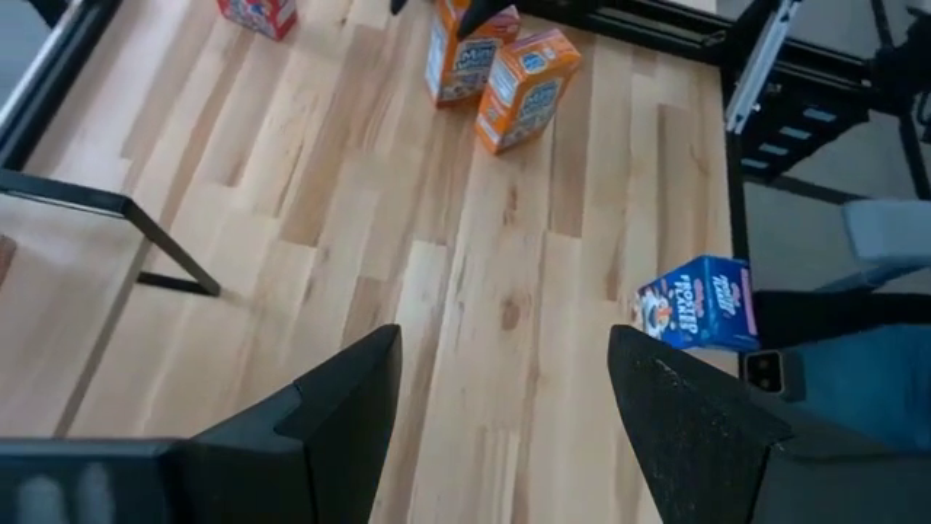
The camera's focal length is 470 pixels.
For a 16 centimetres opening, is the blue box at 696,300 narrow enough?

Yes.

I'm curious how long the orange box at 538,63 is. Round it. Spell it out.

Fourteen centimetres.

what depth is the orange box at 538,63 at
Round it. Spell it out.

Forty-three centimetres.

Please report the distance between the lens and the blue box at 696,300. Round it. Spell it out.

Thirty-nine centimetres.

